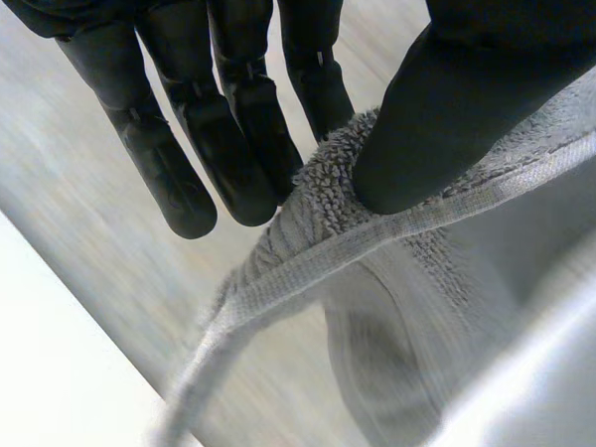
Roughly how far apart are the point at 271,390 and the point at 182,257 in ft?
0.774

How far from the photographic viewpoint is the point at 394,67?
586 millimetres

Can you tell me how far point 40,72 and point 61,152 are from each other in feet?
0.435

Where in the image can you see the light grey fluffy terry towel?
(304, 236)

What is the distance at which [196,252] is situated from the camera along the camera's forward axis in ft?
1.903

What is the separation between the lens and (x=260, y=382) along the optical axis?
56.4cm

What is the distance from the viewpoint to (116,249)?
0.586 meters

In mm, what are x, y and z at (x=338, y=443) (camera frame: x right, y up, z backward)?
(58, -316, -552)

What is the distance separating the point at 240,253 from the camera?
1.891 ft

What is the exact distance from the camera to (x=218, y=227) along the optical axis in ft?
1.905

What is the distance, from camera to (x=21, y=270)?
567mm

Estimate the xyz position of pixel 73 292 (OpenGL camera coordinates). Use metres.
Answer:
(-0.342, -0.105, -0.583)

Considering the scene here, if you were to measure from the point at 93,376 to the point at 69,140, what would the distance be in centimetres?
35.9

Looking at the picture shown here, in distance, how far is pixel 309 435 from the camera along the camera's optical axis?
0.555 metres

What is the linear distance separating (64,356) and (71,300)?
0.264 ft
